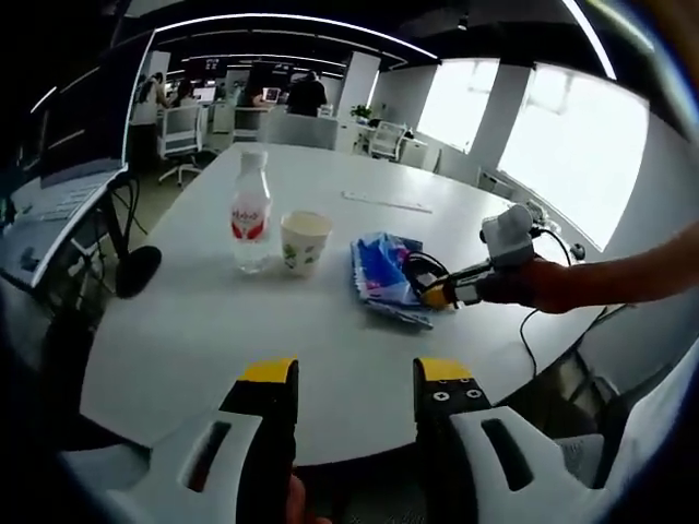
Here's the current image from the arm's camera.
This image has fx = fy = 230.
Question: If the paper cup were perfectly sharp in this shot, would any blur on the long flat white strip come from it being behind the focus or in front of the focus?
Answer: behind the focus

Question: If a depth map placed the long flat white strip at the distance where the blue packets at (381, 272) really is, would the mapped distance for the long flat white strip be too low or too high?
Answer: too low

